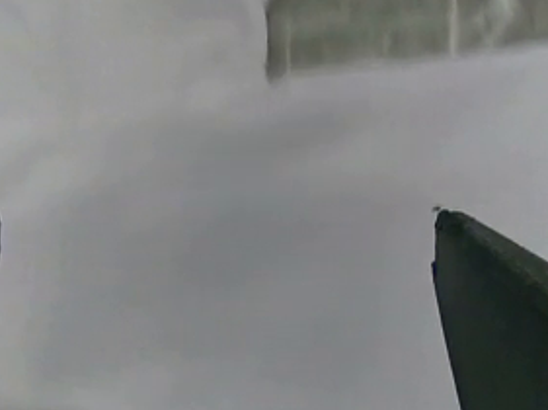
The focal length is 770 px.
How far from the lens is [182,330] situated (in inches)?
12.09

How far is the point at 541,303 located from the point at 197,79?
224mm

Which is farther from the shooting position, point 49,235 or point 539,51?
point 539,51

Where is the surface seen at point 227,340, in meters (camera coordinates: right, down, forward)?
(-0.019, 0.054, 0.313)

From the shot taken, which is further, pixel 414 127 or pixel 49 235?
pixel 414 127

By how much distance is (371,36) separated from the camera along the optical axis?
0.328 metres

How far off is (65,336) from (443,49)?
0.201 meters

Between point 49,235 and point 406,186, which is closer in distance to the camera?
point 49,235

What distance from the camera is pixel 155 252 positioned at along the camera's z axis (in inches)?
11.89

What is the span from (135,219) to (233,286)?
0.158 feet

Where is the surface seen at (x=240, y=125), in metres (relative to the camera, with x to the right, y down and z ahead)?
(-0.014, -0.033, 0.311)

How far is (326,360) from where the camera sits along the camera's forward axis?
32.8 cm

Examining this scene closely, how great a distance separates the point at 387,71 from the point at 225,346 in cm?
13.5

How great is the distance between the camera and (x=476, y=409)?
0.127m

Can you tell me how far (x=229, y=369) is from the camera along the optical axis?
314 millimetres

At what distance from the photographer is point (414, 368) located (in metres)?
0.342

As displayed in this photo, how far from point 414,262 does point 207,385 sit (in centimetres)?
10.3

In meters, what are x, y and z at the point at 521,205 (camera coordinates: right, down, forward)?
(0.114, 0.000, 0.357)

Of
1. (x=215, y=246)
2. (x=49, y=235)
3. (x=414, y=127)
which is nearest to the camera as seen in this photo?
(x=49, y=235)

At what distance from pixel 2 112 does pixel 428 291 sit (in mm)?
194

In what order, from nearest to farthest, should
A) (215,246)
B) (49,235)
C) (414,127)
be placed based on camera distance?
1. (49,235)
2. (215,246)
3. (414,127)

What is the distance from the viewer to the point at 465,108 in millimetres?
345

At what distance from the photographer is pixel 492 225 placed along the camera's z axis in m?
0.352
